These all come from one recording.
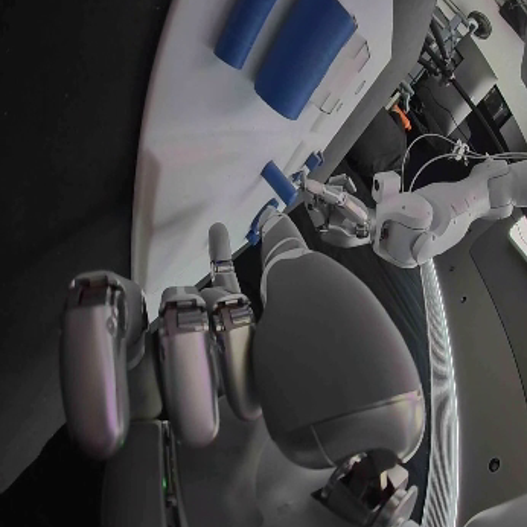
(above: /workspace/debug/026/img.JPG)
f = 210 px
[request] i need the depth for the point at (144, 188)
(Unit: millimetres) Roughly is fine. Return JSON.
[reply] {"answer_mm": 94}
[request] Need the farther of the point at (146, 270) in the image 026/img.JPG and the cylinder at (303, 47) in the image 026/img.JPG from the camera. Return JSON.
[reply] {"answer": "point at (146, 270) in the image 026/img.JPG"}
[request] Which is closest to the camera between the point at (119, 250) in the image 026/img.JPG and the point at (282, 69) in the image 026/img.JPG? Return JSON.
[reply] {"answer": "point at (282, 69) in the image 026/img.JPG"}
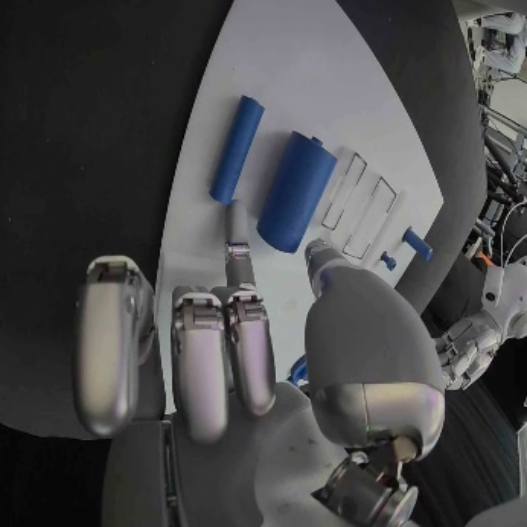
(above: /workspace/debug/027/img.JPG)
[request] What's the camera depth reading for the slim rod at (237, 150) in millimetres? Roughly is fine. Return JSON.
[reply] {"answer_mm": 108}
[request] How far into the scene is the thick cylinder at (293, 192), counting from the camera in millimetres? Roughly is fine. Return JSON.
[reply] {"answer_mm": 120}
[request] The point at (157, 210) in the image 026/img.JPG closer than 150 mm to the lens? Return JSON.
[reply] {"answer": true}
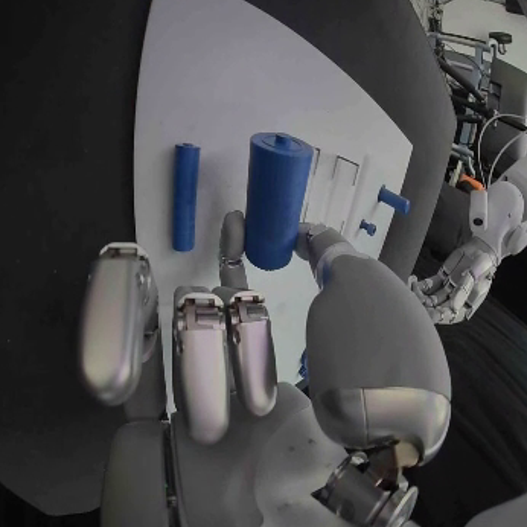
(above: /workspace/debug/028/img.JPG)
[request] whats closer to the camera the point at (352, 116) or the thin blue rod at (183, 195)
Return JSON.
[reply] {"answer": "thin blue rod at (183, 195)"}
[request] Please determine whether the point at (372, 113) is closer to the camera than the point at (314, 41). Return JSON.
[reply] {"answer": false}
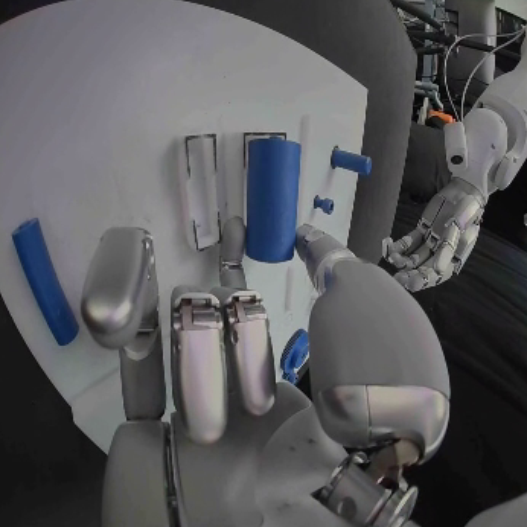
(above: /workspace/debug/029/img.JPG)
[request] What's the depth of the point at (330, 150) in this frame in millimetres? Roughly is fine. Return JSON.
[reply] {"answer_mm": 205}
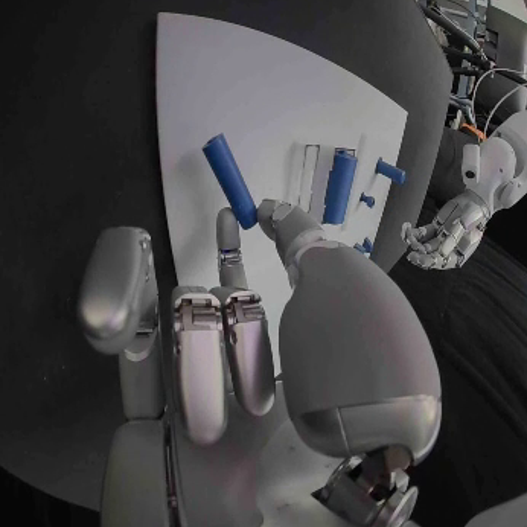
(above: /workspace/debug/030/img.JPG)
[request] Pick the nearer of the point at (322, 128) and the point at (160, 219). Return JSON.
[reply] {"answer": "point at (160, 219)"}
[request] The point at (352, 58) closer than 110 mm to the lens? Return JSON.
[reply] {"answer": false}
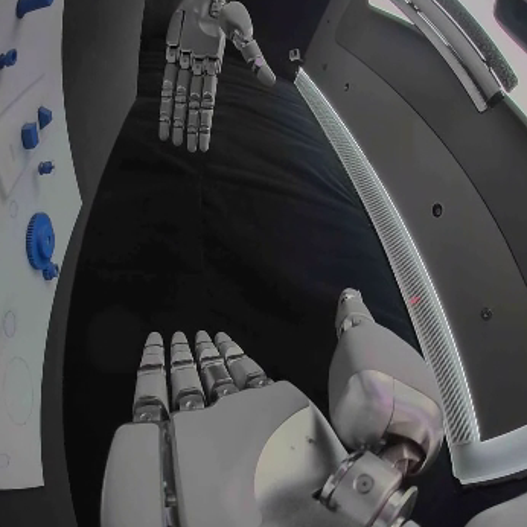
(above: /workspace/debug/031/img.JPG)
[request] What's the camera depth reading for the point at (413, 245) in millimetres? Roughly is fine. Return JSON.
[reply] {"answer_mm": 1190}
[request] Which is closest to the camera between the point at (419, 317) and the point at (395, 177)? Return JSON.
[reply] {"answer": "point at (419, 317)"}
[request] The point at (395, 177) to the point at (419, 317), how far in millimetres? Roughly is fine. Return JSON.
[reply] {"answer_mm": 830}
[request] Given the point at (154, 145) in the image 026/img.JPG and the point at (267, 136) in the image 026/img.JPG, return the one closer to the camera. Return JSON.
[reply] {"answer": "point at (154, 145) in the image 026/img.JPG"}
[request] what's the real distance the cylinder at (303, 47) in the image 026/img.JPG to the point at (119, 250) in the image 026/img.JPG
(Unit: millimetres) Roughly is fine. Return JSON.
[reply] {"answer_mm": 147}
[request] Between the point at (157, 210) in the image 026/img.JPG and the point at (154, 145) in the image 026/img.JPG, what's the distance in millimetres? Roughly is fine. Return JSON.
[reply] {"answer_mm": 29}
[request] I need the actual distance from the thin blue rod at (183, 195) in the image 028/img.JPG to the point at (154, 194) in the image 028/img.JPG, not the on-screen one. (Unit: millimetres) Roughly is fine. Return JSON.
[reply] {"answer_mm": 20}
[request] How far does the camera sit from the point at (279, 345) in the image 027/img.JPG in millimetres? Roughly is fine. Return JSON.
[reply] {"answer_mm": 243}
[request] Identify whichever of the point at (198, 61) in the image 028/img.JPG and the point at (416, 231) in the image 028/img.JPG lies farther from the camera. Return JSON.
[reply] {"answer": "point at (416, 231) in the image 028/img.JPG"}
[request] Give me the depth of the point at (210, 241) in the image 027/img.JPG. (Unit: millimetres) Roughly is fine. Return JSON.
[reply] {"answer_mm": 144}
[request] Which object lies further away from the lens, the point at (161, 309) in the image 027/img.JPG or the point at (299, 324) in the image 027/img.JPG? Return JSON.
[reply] {"answer": "point at (299, 324) in the image 027/img.JPG"}
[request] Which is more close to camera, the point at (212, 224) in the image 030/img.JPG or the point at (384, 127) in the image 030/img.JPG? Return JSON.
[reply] {"answer": "point at (212, 224) in the image 030/img.JPG"}
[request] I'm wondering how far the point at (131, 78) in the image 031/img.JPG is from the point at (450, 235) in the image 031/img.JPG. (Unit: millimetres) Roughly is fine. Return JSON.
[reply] {"answer_mm": 1735}
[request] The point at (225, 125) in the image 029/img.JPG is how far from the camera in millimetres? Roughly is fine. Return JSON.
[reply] {"answer_mm": 122}
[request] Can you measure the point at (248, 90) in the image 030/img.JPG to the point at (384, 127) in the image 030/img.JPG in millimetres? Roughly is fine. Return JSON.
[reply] {"answer_mm": 231}
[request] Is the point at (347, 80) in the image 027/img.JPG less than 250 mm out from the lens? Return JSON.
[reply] {"answer": true}
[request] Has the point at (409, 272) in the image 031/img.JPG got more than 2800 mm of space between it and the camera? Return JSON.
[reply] {"answer": false}
